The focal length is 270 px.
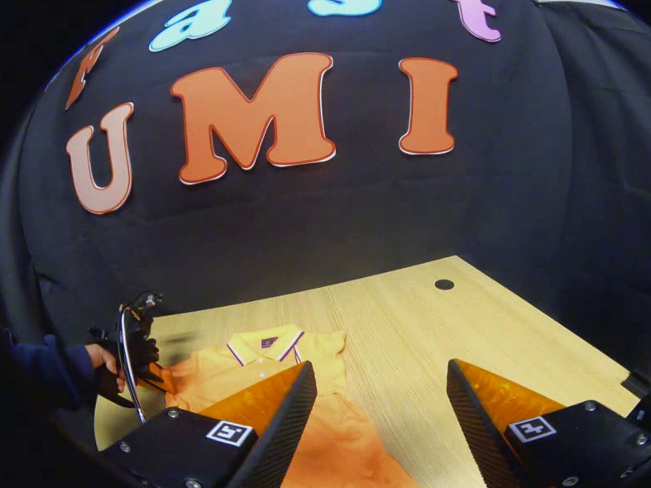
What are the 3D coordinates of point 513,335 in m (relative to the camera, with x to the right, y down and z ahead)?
(0.364, 0.207, 0.398)

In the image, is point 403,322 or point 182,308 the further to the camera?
point 182,308

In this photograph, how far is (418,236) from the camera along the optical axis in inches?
27.14

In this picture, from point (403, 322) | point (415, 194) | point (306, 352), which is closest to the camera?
point (306, 352)

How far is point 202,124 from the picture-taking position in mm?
472

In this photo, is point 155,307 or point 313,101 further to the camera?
point 155,307

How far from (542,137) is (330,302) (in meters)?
0.866

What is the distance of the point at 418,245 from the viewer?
27.69 inches

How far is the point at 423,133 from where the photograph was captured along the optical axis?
0.543m

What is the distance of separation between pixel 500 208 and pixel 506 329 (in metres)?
0.453

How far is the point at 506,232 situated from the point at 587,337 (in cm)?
61.5

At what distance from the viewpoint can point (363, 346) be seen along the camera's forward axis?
47.6 centimetres

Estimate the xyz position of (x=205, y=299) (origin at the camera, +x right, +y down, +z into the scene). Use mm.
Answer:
(-344, 170, 678)

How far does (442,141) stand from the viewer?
0.558 metres

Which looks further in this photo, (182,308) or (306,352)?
(182,308)

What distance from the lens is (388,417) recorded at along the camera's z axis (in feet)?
1.010

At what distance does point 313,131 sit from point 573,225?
90.8cm

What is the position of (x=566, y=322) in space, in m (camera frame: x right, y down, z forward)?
(0.918, 0.345, 0.664)

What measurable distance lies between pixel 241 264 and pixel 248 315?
147 millimetres

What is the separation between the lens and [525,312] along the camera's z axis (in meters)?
0.447

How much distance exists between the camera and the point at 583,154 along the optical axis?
1.751 ft

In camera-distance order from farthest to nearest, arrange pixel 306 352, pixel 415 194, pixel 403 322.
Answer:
pixel 415 194 → pixel 403 322 → pixel 306 352

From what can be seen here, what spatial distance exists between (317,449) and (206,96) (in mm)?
741
